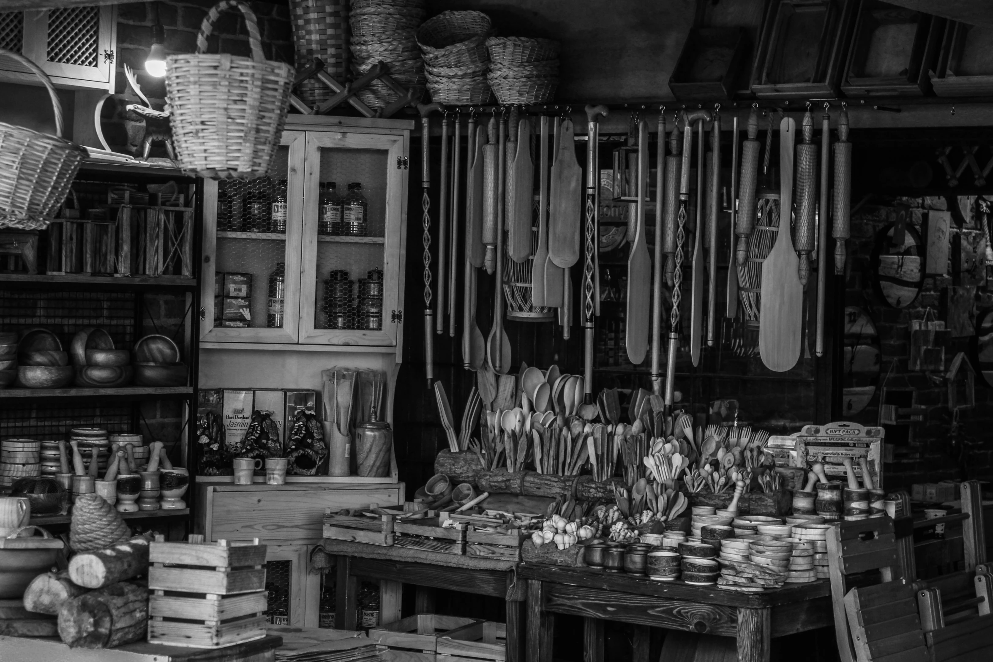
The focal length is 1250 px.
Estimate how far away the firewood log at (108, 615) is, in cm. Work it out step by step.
Endpoints: (58, 628), (148, 606)
Actual size ~ 22.0 cm
Apparent size = sqrt((148 - 58)**2 + (628 - 606)**2) = 93 px
Distance from the camera = focal length * actual size / apparent size = 1250 * 22.0 / 93 = 295.7 cm
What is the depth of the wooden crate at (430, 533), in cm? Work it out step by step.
Endpoints: (394, 530), (466, 538)
Actual size ~ 26.5 cm
Apparent size = sqrt((466 - 394)**2 + (538 - 530)**2) = 72 px
Distance from the camera = focal length * actual size / apparent size = 1250 * 26.5 / 72 = 460.1 cm
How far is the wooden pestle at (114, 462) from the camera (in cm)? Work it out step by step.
Endpoints: (121, 448), (107, 481)
Actual size ~ 13.6 cm
Apparent size = sqrt((121 - 107)**2 + (481 - 448)**2) = 36 px
Distance from the camera = focal length * actual size / apparent size = 1250 * 13.6 / 36 = 472.2 cm
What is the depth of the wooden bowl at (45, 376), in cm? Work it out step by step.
Endpoints: (17, 376), (73, 376)
Actual size ~ 20.5 cm
Apparent size = 73 - 17 = 56 px
Distance from the camera = focal length * actual size / apparent size = 1250 * 20.5 / 56 = 457.6 cm
